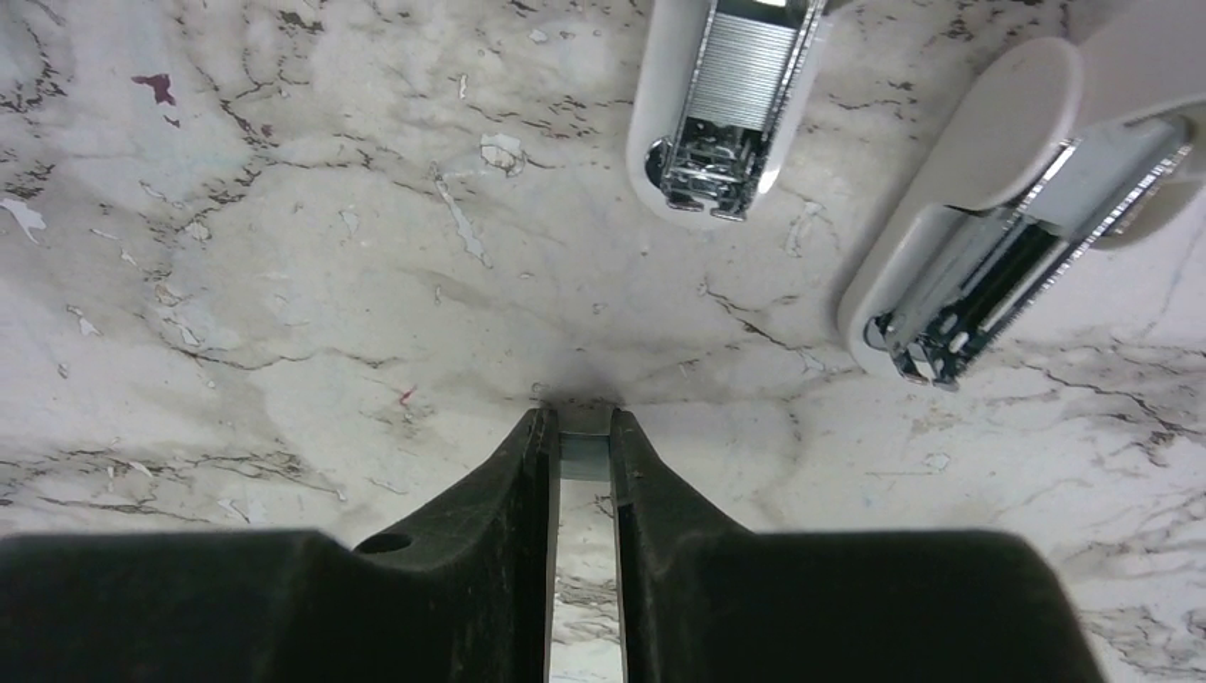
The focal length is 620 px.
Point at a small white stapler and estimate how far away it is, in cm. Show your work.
Position in the image: (1065, 164)
Edge pixels: (965, 97), (1086, 250)
Apparent size = √((1086 - 965)² + (250 - 97)²) = 195 px
True size ≈ 3.1 cm
Distance = focal length · true size / apparent size = 620 · 3.1 / 195 = 9.9 cm
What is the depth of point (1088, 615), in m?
0.196
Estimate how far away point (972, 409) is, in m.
0.147
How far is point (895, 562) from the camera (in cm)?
3.3
